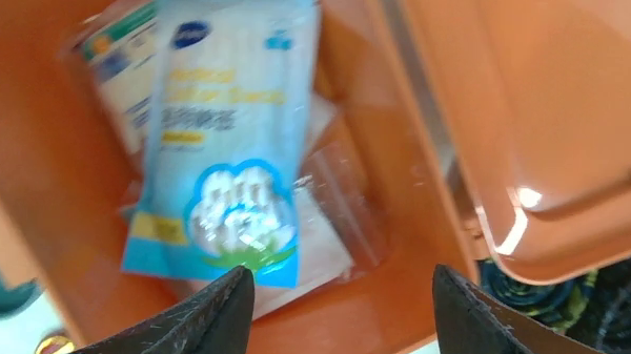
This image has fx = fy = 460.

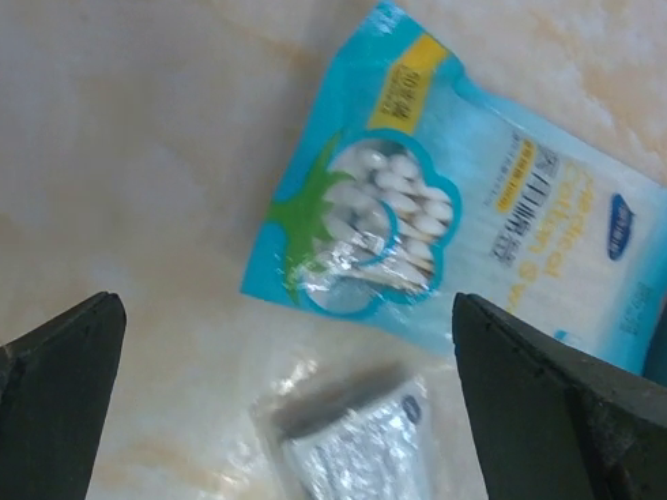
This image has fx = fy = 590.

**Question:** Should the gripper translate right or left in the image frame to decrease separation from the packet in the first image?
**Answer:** Left

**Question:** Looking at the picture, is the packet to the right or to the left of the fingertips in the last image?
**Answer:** Right

